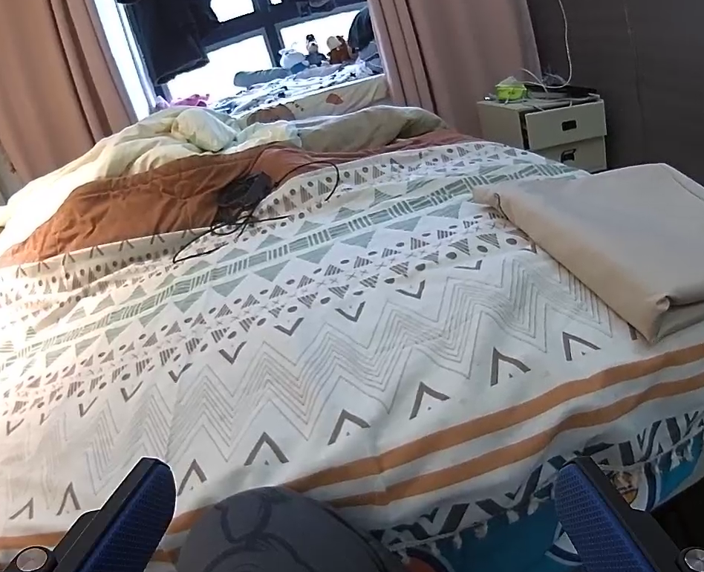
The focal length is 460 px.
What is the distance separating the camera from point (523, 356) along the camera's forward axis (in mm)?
421

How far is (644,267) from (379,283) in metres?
0.345

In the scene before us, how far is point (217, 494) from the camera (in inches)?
14.25

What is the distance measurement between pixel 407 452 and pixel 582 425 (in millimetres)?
164

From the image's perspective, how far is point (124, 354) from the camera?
66.6 cm

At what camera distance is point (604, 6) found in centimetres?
134.1

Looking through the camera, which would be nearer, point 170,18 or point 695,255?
point 695,255

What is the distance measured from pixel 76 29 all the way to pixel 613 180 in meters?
1.982

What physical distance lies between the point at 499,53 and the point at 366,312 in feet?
6.029

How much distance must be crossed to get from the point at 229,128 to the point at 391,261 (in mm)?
1046

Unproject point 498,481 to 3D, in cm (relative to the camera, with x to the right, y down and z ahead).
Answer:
(12.8, 16.8, 35.6)

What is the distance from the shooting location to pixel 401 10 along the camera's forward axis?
168.0 cm

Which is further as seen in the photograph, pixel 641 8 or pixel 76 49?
pixel 76 49

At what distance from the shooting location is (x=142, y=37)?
1.858 metres

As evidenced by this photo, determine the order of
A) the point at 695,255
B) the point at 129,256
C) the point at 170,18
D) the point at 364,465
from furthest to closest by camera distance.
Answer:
the point at 170,18
the point at 129,256
the point at 695,255
the point at 364,465

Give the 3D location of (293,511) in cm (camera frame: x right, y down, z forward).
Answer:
(-4.3, 16.0, 29.7)

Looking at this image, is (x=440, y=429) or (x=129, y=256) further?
(x=129, y=256)

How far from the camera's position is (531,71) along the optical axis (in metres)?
1.917

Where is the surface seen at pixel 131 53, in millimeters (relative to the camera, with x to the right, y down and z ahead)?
(-1073, -1164, 1851)

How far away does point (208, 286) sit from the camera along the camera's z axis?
2.657 ft

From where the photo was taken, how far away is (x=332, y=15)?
2525mm

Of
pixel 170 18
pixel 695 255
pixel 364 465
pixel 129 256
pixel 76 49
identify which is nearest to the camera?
pixel 364 465

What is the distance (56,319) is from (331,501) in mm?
909
